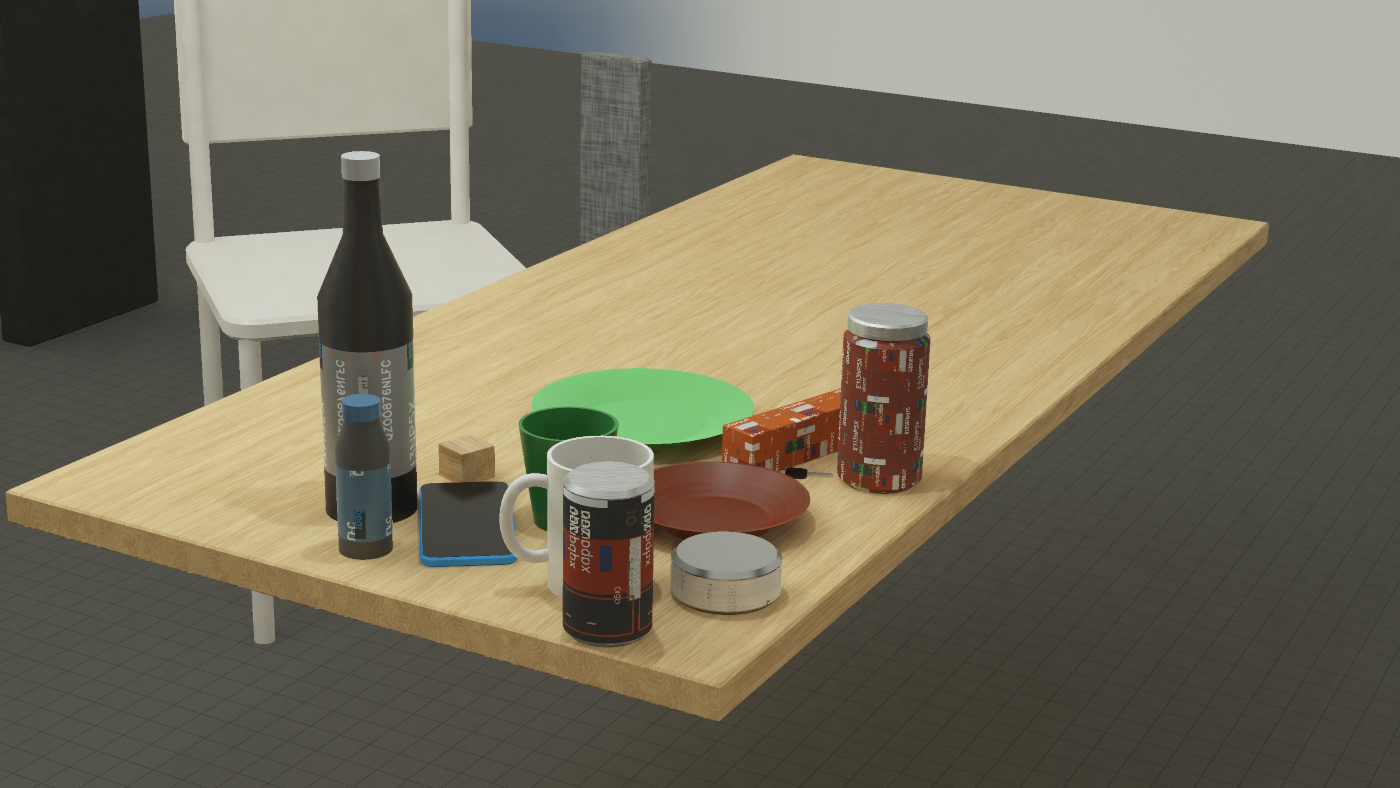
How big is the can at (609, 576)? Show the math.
Actual size ≈ 13.3 cm
Edge pixels: (609, 462), (609, 646)
Size in pixels = 646 - 462 = 184 px
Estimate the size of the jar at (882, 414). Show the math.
Actual size ≈ 16.3 cm
Edge pixels: (879, 493), (888, 303)
Size in pixels = √((888 - 879)² + (493 - 303)²) = 190 px
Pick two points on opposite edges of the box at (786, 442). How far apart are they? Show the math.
Actual size ≈ 5.3 cm
Edge pixels: (776, 408), (794, 465)
Size in pixels = √((794 - 776)² + (465 - 408)²) = 60 px
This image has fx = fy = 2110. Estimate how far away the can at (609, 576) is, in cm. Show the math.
Depth = focal length · actual size / size in pixels = 2110 · 13.3 / 184 = 152.5 cm
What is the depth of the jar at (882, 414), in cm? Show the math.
Depth = focal length · actual size / size in pixels = 2110 · 16.3 / 190 = 181.0 cm
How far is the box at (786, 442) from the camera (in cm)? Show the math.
Depth = focal length · actual size / size in pixels = 2110 · 5.3 / 60 = 186.4 cm
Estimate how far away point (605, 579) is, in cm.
151.1
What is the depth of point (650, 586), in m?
1.537
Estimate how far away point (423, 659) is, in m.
2.827
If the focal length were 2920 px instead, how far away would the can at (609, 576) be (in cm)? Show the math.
Depth = focal length · actual size / size in pixels = 2920 · 13.3 / 184 = 211.1 cm
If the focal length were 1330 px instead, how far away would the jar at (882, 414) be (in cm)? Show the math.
Depth = focal length · actual size / size in pixels = 1330 · 16.3 / 190 = 114.1 cm
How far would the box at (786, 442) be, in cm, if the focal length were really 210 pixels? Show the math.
Depth = focal length · actual size / size in pixels = 210 · 5.3 / 60 = 18.6 cm
